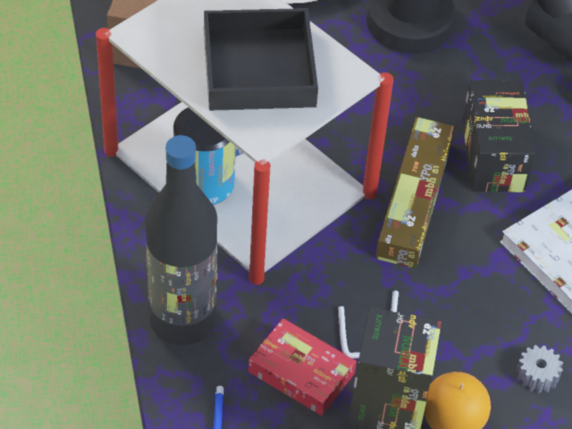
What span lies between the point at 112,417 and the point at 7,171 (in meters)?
0.569

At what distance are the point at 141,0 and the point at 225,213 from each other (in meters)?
0.310

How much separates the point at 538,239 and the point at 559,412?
0.745ft

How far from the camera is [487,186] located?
1.894 metres

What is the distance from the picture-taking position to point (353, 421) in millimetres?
1598

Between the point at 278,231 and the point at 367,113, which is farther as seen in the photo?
the point at 367,113

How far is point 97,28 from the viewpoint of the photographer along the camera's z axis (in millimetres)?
2047

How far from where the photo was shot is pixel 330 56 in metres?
1.748

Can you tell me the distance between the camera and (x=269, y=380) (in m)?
1.709

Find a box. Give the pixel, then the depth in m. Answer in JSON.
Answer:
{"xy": [415, 193], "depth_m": 1.849}

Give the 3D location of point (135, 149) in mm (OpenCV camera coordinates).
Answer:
(-187, -81, 1912)

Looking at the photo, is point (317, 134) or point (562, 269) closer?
point (562, 269)

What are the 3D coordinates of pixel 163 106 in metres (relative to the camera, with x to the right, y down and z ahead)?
(-0.157, -0.138, 1.966)

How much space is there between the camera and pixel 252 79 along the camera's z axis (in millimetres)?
1716

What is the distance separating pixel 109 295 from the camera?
105.73 inches

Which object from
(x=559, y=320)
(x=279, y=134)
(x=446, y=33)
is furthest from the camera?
(x=446, y=33)

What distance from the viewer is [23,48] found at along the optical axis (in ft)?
9.982

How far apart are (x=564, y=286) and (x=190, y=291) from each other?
44.6cm
